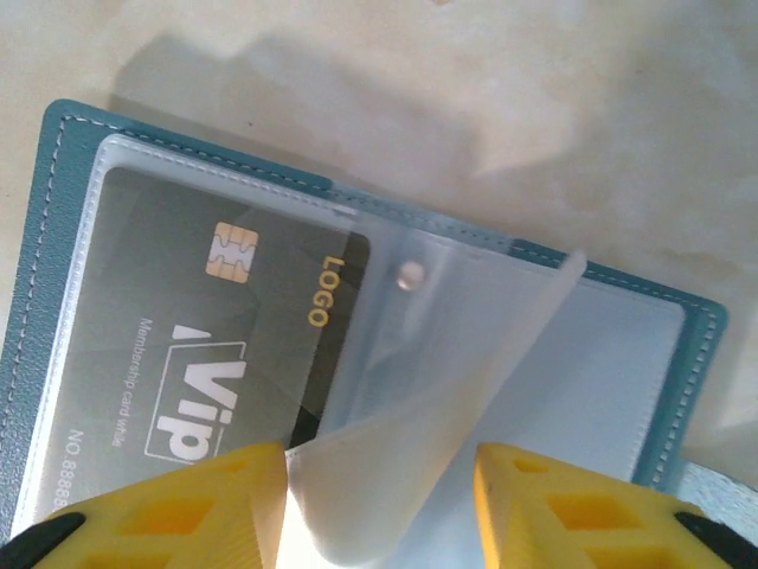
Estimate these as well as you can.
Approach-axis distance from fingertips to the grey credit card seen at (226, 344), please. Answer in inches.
0.6 in.
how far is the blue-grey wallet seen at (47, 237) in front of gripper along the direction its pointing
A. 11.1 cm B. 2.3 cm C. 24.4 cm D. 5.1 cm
B
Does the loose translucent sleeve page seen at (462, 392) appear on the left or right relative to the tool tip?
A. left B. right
B
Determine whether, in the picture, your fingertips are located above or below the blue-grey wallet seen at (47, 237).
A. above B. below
B
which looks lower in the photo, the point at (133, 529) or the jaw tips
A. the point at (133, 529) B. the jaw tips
A
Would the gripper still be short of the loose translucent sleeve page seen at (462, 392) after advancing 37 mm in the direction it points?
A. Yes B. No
B
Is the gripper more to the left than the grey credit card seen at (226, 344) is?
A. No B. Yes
A
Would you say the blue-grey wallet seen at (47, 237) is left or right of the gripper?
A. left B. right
A
